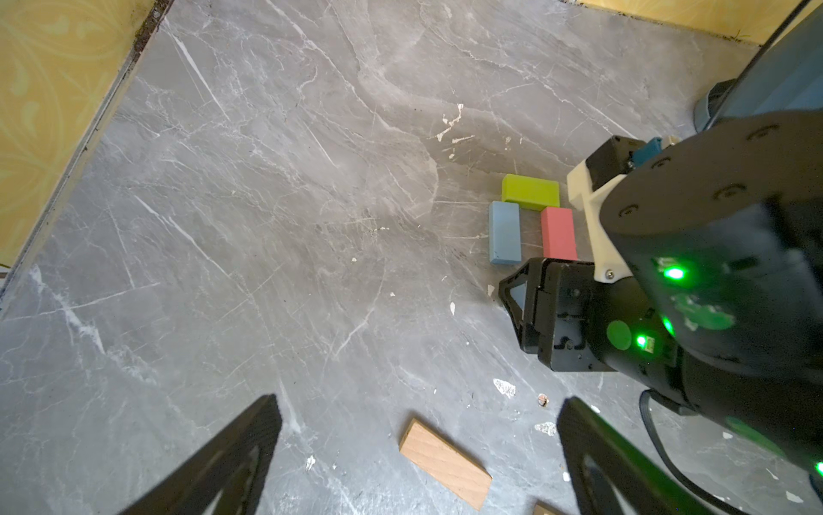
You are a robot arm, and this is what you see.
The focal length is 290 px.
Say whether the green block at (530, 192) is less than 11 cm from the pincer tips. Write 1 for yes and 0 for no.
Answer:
0
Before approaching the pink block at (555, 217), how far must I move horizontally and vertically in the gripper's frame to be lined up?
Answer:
To center the pink block at (555, 217) on the tool axis, the gripper moves 15.1 cm to the right and 2.1 cm down.
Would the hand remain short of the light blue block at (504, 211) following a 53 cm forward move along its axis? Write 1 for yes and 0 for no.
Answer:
0
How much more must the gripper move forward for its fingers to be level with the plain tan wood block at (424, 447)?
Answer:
7.8 cm or so.
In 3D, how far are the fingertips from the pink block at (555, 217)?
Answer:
The pink block at (555, 217) is 27.1 cm away.
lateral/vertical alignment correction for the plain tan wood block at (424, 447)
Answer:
The offset is 0.9 cm to the right and 15.1 cm down.
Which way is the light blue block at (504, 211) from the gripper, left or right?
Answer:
I'm going with right.
